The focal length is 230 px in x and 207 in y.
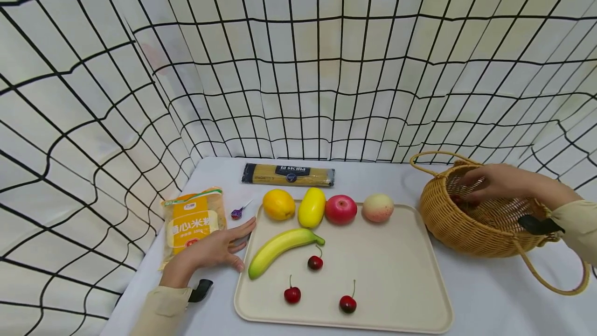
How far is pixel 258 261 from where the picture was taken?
484mm

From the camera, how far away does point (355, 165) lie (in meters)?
0.731

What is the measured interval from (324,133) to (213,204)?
0.386 metres

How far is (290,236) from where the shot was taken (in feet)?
1.676

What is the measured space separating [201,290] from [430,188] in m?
0.543

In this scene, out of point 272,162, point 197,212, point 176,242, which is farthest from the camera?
point 272,162

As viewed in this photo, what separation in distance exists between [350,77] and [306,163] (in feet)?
1.001

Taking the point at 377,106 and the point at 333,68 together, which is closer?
the point at 333,68

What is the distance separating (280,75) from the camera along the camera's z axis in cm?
54.5

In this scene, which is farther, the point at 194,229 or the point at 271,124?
the point at 271,124

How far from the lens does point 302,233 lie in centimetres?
52.1

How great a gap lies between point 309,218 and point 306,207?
3.1cm

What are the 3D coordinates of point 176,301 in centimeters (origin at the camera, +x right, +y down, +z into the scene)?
(-21.8, 24.5, 37.5)

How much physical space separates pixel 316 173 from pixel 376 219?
0.712 ft

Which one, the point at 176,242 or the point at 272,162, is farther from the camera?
the point at 272,162

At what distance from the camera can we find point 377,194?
1.823 feet

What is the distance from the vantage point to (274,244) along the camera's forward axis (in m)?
0.495

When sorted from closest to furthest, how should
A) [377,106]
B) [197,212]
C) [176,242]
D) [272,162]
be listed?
[176,242] → [197,212] → [377,106] → [272,162]

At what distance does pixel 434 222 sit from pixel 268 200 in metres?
0.387

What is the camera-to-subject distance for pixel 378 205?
0.544 m

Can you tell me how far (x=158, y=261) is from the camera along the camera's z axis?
19.83 inches

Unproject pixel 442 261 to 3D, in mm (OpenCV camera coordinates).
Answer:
(301, 235, 514)

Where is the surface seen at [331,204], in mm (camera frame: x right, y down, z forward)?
(55, 102, 558)
